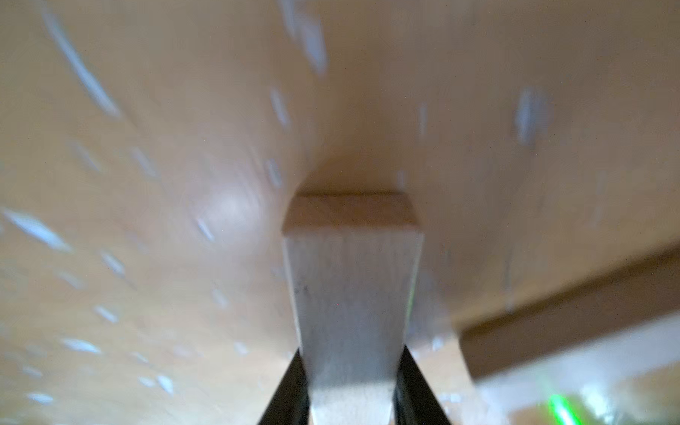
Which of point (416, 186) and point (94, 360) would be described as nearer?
point (416, 186)

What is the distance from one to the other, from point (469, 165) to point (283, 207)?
4.6cm

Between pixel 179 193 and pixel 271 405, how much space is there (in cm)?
5.6

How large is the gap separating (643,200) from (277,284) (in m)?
0.102

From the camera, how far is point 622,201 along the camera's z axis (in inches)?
2.54

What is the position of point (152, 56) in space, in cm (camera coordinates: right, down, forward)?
(-3.5, -2.7, 4.8)

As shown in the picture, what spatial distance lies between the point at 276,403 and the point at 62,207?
71 millimetres

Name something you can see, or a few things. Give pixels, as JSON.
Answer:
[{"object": "plain pale wood block", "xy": [353, 283]}]

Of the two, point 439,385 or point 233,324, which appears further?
point 439,385

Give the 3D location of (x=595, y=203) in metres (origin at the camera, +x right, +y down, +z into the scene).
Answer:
(0.067, -0.002, 0.065)

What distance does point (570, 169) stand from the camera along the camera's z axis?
0.060 m

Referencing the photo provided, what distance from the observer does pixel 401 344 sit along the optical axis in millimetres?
72

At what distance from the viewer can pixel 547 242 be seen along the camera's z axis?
0.071 metres

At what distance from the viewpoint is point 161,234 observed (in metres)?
0.069

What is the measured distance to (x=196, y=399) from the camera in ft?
0.374

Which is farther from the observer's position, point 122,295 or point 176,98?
point 122,295

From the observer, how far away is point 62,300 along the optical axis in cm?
8.1

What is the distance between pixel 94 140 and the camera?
2.21 inches
